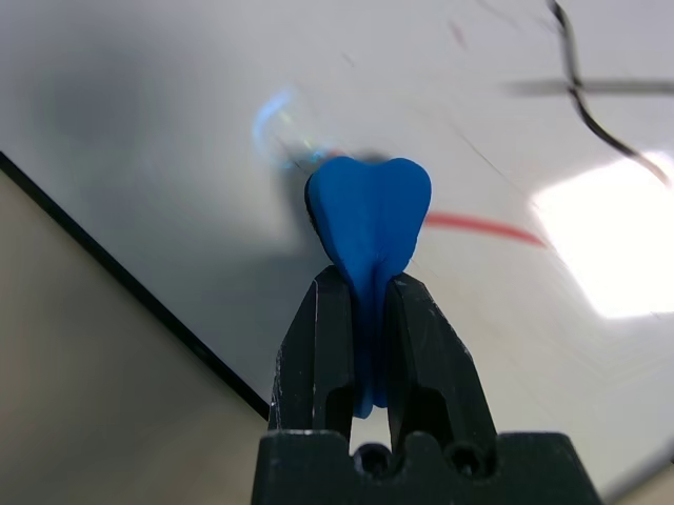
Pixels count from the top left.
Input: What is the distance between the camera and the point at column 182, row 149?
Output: 129 mm
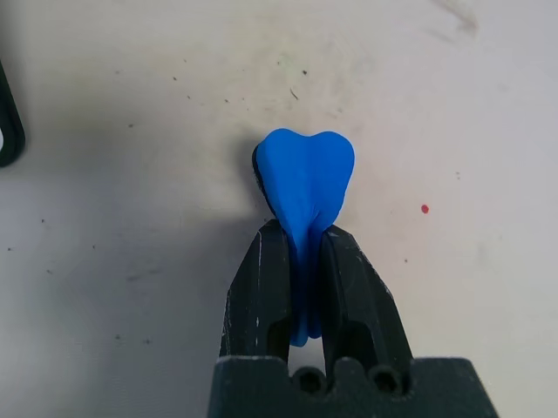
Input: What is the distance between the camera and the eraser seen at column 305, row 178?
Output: 110 mm
